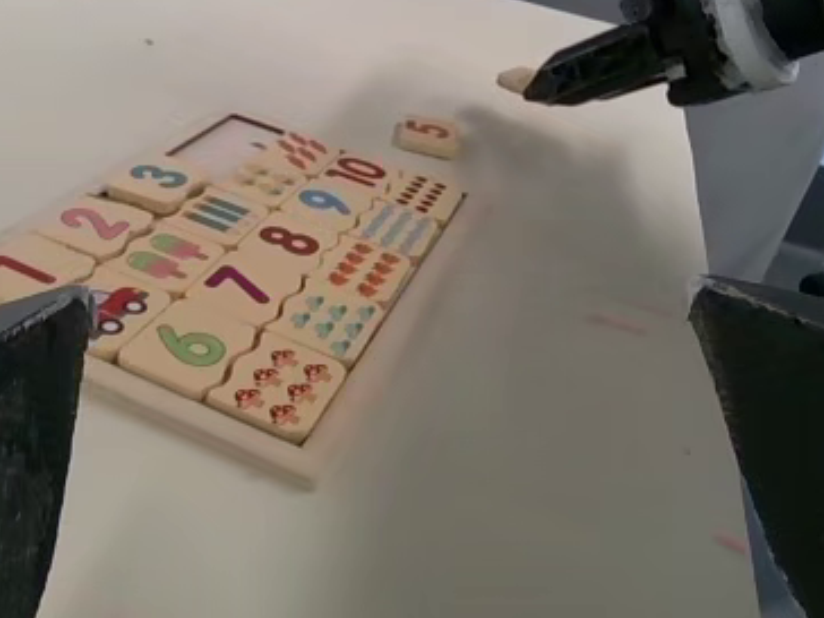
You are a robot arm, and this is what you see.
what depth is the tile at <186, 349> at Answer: About 246 mm from the camera.
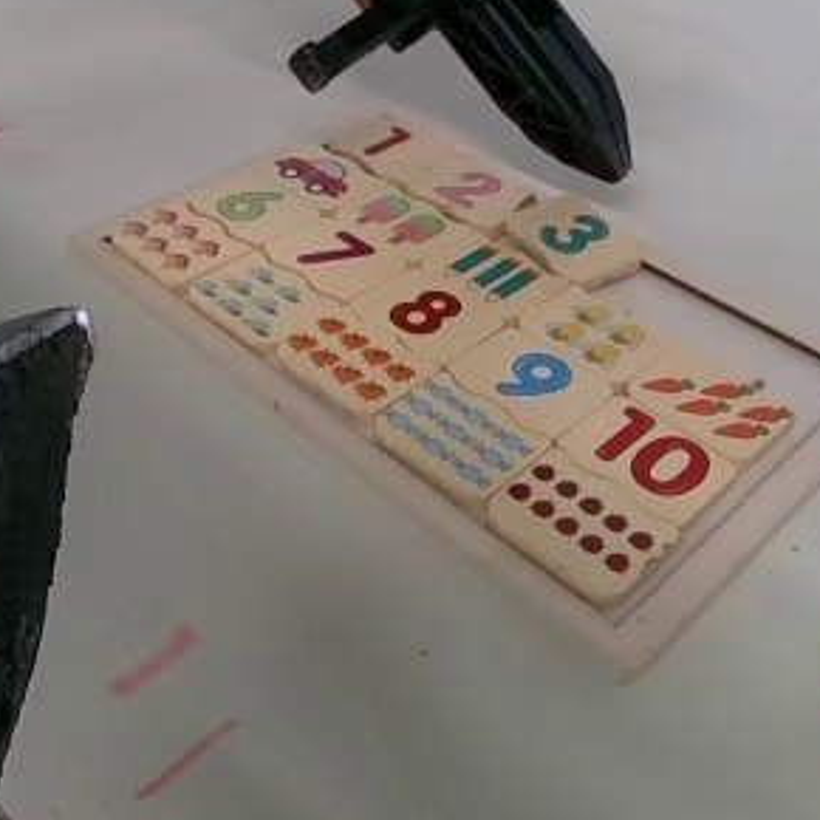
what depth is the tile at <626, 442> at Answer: About 267 mm from the camera.
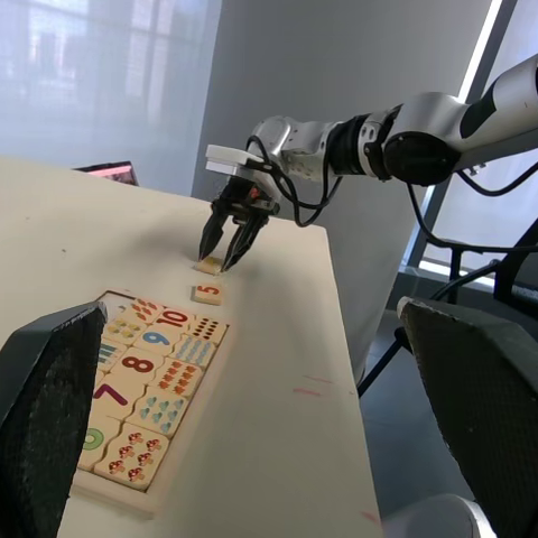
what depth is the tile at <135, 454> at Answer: About 224 mm from the camera.
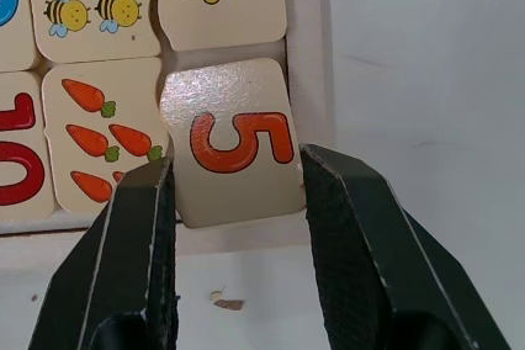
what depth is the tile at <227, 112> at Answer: About 104 mm from the camera.
